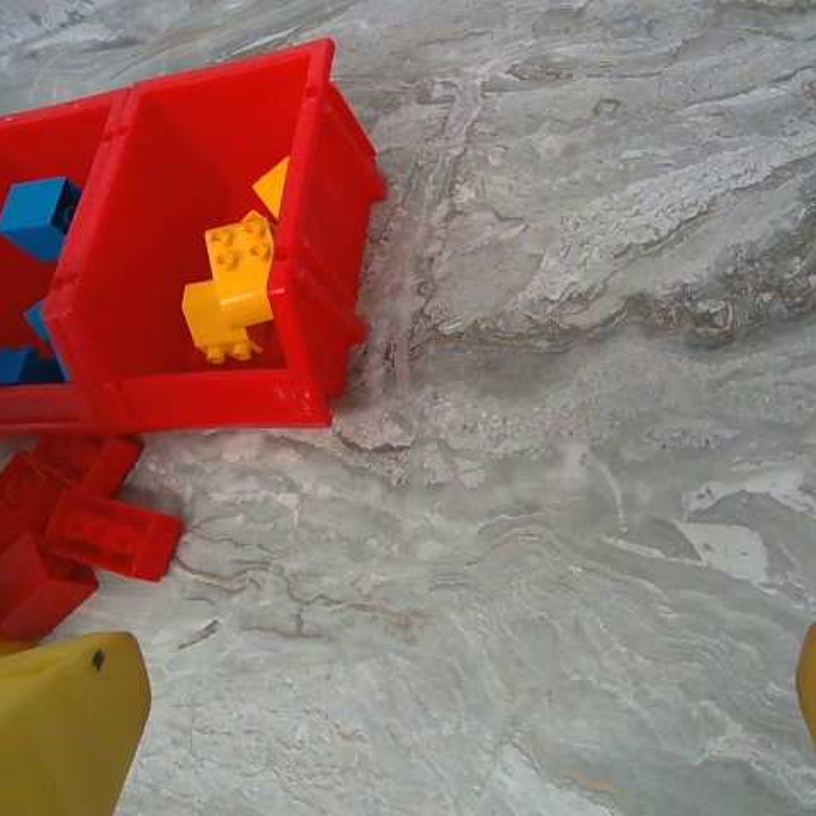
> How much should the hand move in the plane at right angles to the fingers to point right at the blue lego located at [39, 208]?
Left by 0.23m, then up by 0.02m
